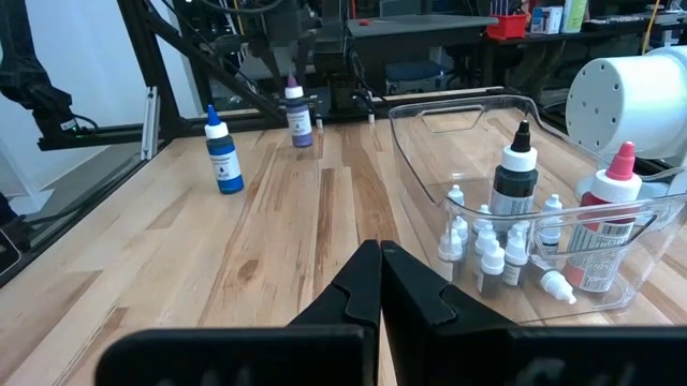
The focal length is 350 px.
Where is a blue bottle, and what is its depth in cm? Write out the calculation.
Location: (220, 143)
Edges: (209, 105), (234, 192)
Size in pixels = √((234 − 209)² + (192 − 105)²) = 91 px
Physical size ≈ 11.9 cm
Distance = focal length × physical size ÷ size in pixels = 350 × 11.9 ÷ 91 = 45.8 cm
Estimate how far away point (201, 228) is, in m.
0.414
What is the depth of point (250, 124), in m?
0.749
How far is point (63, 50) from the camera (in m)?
2.218
